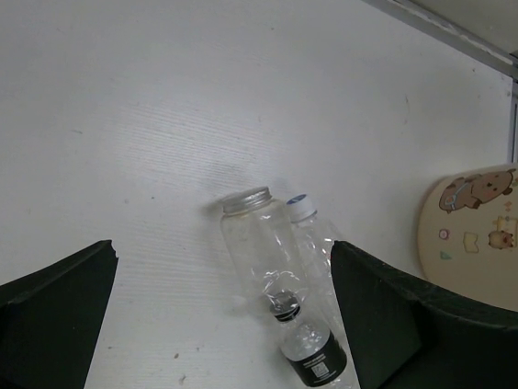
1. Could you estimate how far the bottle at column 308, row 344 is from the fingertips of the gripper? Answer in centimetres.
approximately 29.6 centimetres
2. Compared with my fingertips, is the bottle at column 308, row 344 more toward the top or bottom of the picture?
bottom
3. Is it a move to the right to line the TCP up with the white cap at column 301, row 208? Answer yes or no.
yes
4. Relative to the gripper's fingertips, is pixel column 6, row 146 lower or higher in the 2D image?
higher
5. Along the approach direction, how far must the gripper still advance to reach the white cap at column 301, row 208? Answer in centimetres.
approximately 17.5 centimetres
